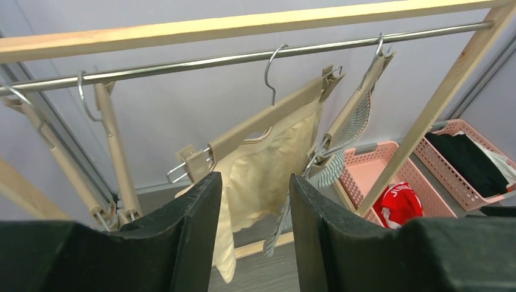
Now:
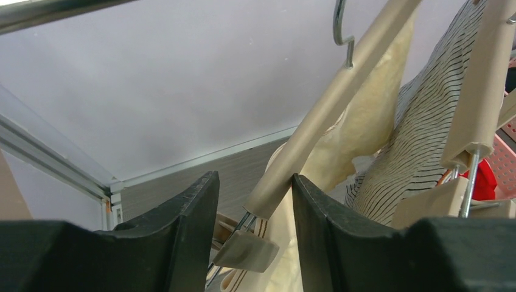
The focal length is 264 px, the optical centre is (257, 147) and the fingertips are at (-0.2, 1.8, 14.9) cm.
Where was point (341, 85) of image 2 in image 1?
[265, 112]
